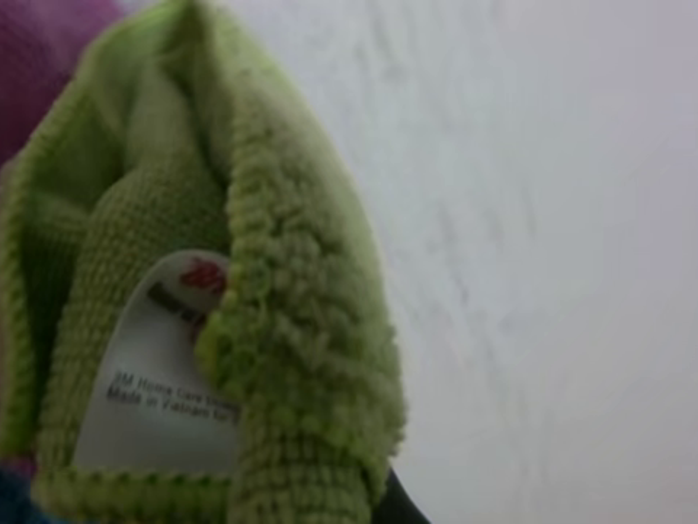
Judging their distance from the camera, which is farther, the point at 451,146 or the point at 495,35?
the point at 451,146

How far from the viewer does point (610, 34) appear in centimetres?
17.6

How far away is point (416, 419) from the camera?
39.2 centimetres

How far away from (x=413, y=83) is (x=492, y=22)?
3.6cm

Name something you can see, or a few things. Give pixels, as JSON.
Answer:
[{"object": "bunched cloth", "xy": [279, 291]}]

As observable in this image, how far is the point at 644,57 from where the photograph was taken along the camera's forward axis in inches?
7.10

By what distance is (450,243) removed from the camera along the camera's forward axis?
255mm

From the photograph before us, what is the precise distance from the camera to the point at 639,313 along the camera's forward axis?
0.275 meters

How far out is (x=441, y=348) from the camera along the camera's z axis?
32.0 centimetres

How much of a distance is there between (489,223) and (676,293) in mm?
110

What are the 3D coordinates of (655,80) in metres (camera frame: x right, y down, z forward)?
(0.115, -0.068, 0.186)

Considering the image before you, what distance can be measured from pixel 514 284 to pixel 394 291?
0.219ft

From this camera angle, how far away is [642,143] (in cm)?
20.4

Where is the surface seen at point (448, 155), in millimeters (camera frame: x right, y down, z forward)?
(45, -49, 219)

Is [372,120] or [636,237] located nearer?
[372,120]

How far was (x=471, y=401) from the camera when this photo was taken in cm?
36.1

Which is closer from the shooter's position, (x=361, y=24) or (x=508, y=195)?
(x=361, y=24)

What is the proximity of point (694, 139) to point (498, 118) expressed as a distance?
7.7cm
